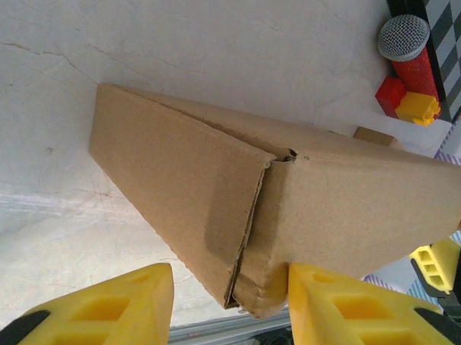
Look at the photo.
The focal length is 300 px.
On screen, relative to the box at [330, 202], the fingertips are lower.
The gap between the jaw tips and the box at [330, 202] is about 41 millimetres.
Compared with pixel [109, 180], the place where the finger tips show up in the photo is lower.
